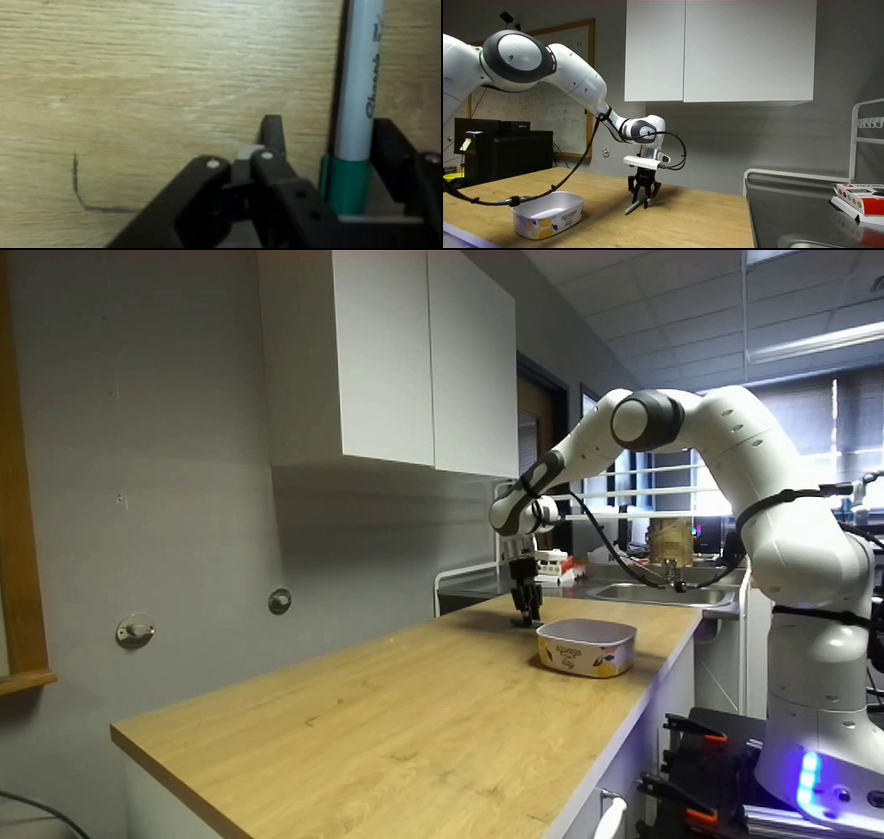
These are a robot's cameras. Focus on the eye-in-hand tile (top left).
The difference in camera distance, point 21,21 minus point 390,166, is 0.029 meters.
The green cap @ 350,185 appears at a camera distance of 0.162 meters.
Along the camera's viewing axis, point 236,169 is 0.127 meters out.
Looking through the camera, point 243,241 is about 0.188 meters away.
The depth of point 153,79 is 0.172 meters.
